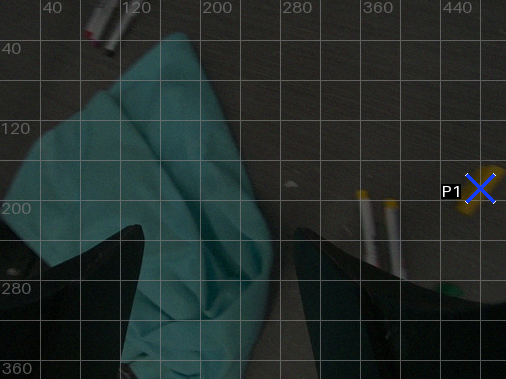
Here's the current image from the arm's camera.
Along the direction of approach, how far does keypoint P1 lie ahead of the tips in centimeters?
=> 8.2 cm
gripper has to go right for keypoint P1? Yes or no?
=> yes
